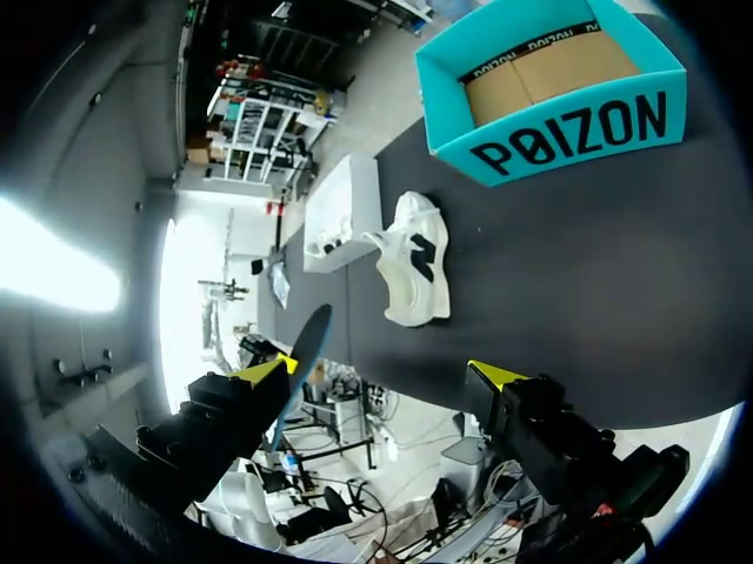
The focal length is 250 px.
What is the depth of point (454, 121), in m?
0.370
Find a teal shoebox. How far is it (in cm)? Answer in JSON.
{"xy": [534, 146], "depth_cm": 25.6}
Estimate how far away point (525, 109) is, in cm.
19.5
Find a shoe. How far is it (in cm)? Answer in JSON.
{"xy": [412, 246], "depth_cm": 47.1}
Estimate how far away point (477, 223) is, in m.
0.434
